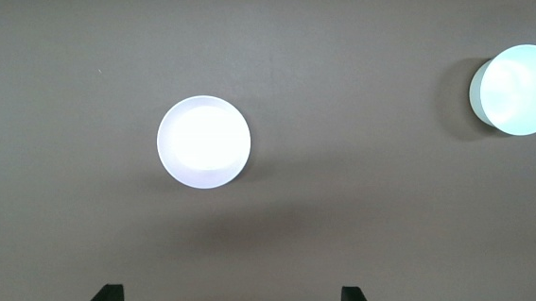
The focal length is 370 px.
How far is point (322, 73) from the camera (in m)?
0.511
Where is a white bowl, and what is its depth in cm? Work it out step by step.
Location: (204, 142)
Edges: (170, 108), (236, 175)
Apparent size = √((236 - 170)² + (175 - 108)²) = 94 px
Actual size ≈ 12.1 cm
Distance from the camera = focal length × actual size / apparent size = 370 × 12.1 / 94 = 47.6 cm
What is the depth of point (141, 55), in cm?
49.9
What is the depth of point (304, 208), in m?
0.529
